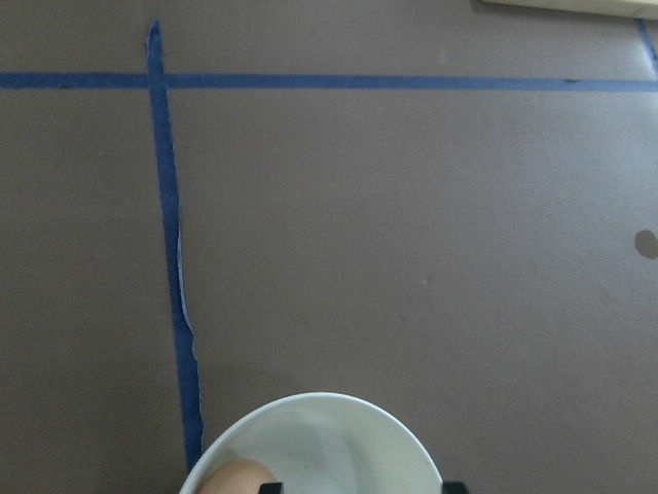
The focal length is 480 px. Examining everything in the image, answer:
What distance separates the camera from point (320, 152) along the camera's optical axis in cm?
29.4

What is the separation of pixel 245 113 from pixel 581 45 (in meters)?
0.28

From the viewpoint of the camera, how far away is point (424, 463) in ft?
0.71

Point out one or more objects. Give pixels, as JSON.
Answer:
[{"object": "egg", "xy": [238, 480]}]

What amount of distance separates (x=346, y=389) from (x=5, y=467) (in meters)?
0.16

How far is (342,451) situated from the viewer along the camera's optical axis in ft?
0.80

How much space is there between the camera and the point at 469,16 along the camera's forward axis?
1.170ft

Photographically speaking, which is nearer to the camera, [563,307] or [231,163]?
[231,163]

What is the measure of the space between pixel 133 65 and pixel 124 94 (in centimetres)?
1.9

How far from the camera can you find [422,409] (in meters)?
0.27

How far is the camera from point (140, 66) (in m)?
0.28

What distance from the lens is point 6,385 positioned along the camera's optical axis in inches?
8.62

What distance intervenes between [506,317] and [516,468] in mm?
88

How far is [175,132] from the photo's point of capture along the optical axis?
0.27 meters

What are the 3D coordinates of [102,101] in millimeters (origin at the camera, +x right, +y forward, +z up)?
(-126, 264, 82)

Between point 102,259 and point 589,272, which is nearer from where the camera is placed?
point 102,259

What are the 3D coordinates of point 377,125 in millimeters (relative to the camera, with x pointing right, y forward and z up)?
(31, 310, 81)

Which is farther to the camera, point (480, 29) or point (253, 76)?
point (480, 29)
